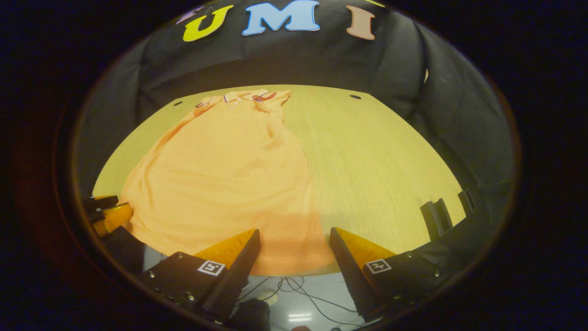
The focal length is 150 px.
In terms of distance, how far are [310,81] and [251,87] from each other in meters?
0.281

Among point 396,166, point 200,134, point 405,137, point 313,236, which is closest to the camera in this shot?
point 313,236

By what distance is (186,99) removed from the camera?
0.511 metres

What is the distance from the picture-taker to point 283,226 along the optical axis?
0.159m

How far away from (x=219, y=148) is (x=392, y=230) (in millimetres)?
325

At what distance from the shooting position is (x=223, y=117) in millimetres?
331

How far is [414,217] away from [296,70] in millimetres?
741

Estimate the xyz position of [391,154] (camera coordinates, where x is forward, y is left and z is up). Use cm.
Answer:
(26.7, -21.0, 3.6)

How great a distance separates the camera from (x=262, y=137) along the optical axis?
273 mm

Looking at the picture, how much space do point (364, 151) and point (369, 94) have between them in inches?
23.42

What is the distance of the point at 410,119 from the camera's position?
1.852 ft

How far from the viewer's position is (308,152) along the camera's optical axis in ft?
0.830

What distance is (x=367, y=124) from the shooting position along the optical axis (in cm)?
34.7

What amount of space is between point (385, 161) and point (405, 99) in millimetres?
633

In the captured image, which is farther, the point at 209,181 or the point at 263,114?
the point at 263,114

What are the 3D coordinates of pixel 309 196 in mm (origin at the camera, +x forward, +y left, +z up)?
(191, -20, -40)

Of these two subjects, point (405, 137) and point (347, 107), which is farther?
point (347, 107)

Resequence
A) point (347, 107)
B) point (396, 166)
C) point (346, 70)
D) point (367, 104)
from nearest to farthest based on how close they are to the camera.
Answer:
1. point (396, 166)
2. point (347, 107)
3. point (367, 104)
4. point (346, 70)

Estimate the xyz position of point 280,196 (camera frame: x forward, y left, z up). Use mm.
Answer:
(187, 18, -39)

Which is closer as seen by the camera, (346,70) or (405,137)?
(405,137)

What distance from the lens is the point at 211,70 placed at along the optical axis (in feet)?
1.560

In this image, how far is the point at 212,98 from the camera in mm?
395

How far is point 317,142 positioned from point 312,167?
72mm
